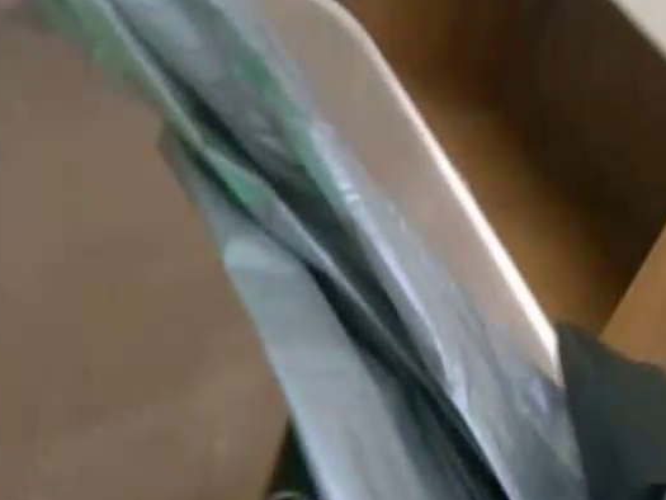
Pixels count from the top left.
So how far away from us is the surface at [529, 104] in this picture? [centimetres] 76.9
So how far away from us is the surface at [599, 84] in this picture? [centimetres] 73.0
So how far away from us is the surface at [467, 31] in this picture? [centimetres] 73.2
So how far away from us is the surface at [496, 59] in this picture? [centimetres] 78.0
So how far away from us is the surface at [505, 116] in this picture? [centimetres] 72.8
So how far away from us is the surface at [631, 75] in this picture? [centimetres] 68.5
